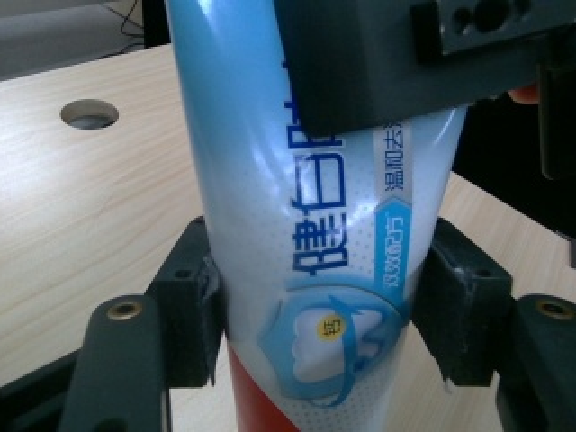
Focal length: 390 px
Q: Between the point at (333, 238) and the point at (125, 252), which is nearer the lens?
A: The point at (333, 238)
Q: Between the point at (117, 215) and the point at (531, 274), which is nearer the lens?
A: The point at (117, 215)
Q: Between the point at (486, 26) and the point at (29, 29), which is nearer the lens?
A: The point at (486, 26)
Q: What's the 3D distance the point at (531, 274) to the point at (125, 252)? Answer in cm.
A: 33.8 cm
Q: Give the depth of the point at (420, 375) relative to the camera. Answer in cm.
A: 25.6 cm
